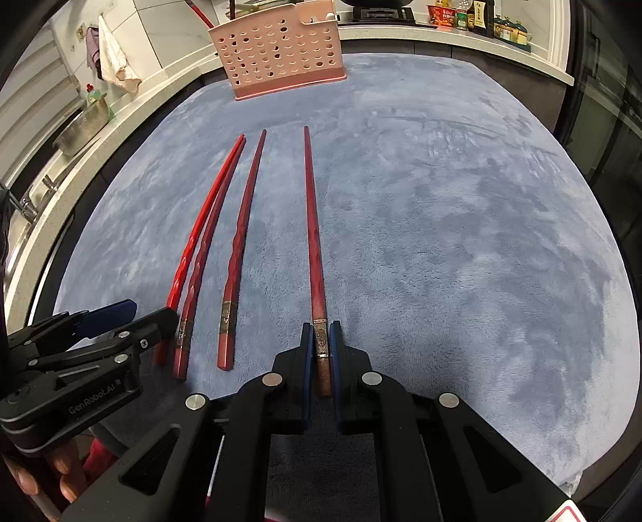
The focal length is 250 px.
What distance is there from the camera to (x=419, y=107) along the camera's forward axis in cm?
22.6

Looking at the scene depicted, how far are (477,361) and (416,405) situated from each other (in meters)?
0.06

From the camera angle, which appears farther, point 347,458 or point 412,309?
point 412,309

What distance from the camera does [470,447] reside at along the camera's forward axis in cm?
4.3

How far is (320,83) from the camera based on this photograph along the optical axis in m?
0.30

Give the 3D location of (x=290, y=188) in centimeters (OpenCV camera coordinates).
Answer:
(-2.5, -6.4, 18.5)

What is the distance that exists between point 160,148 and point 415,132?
0.37 m

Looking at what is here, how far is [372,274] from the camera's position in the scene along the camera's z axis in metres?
0.14

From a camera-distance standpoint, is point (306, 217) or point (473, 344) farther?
point (306, 217)

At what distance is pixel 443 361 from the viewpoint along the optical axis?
108 millimetres

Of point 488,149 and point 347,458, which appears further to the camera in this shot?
point 488,149

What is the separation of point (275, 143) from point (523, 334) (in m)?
0.26

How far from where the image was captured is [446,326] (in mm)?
116

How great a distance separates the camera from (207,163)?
23.3 centimetres

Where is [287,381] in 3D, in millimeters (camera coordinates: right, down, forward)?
(-12, 38, 78)

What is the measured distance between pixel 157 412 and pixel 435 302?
0.18 meters

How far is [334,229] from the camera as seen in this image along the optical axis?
15.8 centimetres
